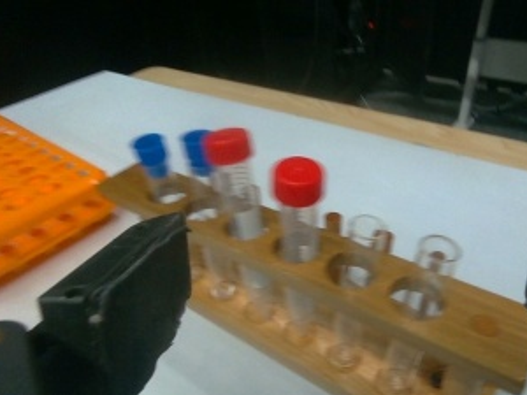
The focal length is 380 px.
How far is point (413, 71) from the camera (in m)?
1.763
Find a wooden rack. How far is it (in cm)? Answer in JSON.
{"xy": [476, 341], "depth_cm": 14.0}
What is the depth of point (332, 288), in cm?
16.1
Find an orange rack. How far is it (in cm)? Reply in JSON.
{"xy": [25, 202], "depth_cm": 28.7}
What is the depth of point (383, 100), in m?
2.027
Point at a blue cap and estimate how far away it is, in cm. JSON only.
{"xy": [148, 144], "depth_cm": 19.0}
